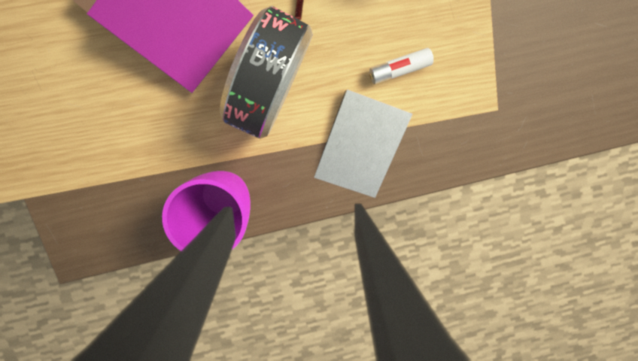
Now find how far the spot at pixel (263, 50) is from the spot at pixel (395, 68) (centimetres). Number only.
12.1
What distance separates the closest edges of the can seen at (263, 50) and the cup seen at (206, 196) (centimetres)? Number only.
3.4
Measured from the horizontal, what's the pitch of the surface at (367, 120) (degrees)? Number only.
9
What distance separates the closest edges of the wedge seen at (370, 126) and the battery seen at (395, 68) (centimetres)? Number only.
1.2
